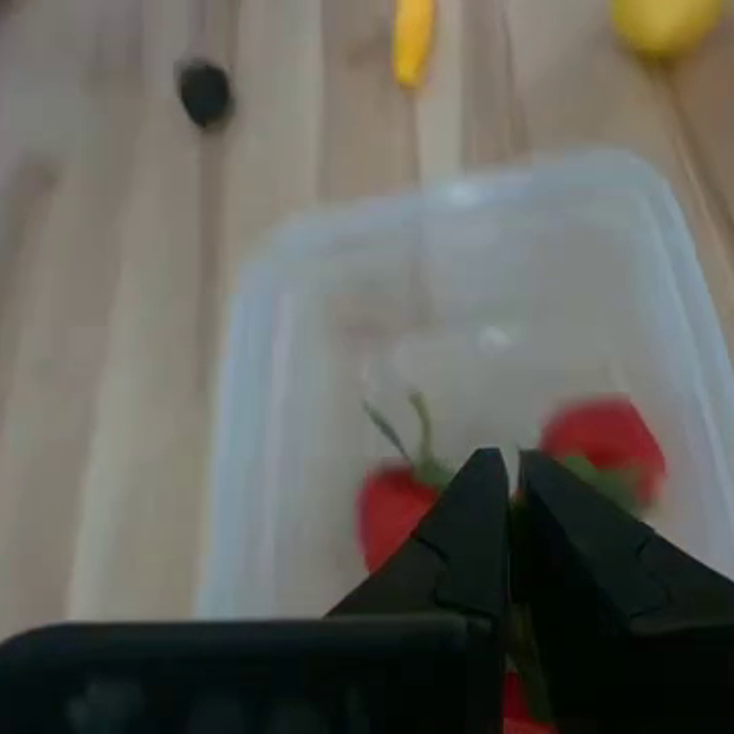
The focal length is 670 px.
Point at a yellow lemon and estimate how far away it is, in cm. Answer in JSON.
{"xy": [645, 31], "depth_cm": 23.5}
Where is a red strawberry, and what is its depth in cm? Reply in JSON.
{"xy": [596, 437], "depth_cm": 15.9}
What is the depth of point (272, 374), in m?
0.18
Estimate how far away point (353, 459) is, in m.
0.20
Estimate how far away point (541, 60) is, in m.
0.26
